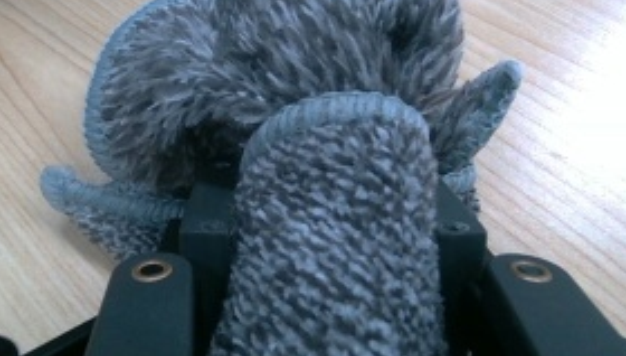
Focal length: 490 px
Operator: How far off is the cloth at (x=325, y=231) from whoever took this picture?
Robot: In this image, the depth of the cloth at (x=325, y=231) is roughly 7.0 cm.
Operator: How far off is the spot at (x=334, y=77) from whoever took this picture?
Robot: In this image, the depth of the spot at (x=334, y=77) is roughly 8.2 cm.
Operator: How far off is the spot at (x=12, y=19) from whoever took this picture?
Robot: In this image, the depth of the spot at (x=12, y=19) is roughly 14.4 cm.
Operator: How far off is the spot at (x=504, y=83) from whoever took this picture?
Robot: In this image, the depth of the spot at (x=504, y=83) is roughly 9.6 cm.
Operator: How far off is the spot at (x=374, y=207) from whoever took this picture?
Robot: In this image, the depth of the spot at (x=374, y=207) is roughly 7.2 cm.
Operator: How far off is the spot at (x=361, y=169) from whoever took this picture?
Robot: In this image, the depth of the spot at (x=361, y=169) is roughly 7.4 cm.
